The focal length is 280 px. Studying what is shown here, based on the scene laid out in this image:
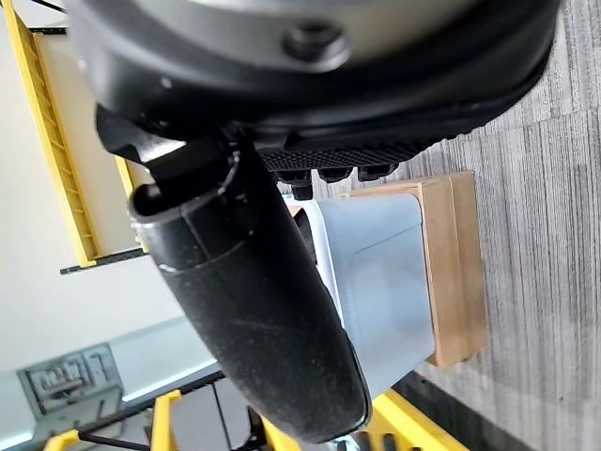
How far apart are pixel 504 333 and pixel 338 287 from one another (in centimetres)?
47.2

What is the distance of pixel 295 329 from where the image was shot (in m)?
0.07

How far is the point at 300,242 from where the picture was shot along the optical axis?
70mm

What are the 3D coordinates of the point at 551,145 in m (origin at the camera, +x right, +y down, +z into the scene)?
(0.463, -0.169, 0.523)

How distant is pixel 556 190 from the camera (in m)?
0.53

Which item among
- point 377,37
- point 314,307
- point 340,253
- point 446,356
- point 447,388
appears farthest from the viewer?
point 447,388

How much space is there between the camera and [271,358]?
2.66 inches

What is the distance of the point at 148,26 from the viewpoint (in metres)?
0.04

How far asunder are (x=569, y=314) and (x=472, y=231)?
0.786 ft

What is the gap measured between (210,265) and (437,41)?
0.183ft

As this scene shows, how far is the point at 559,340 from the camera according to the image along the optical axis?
0.59m

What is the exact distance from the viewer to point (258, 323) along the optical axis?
6.4 centimetres

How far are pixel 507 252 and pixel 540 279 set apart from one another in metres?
0.08

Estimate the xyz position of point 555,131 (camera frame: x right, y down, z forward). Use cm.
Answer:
(46.3, -19.2, 51.3)

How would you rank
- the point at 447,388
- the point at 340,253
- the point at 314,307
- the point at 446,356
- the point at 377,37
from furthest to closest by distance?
the point at 447,388 > the point at 446,356 > the point at 340,253 > the point at 314,307 > the point at 377,37

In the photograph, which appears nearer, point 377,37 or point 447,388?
point 377,37

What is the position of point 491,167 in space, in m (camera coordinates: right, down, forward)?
(0.426, -0.154, 0.635)

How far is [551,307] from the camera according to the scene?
0.59 meters

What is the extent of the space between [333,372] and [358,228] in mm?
503

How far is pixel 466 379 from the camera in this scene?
846mm

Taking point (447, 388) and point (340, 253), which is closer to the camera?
point (340, 253)

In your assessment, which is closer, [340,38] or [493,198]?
[340,38]

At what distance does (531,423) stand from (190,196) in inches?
38.52
